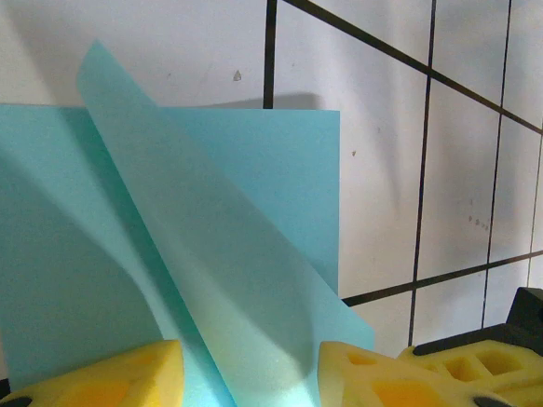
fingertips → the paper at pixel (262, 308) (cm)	1.4
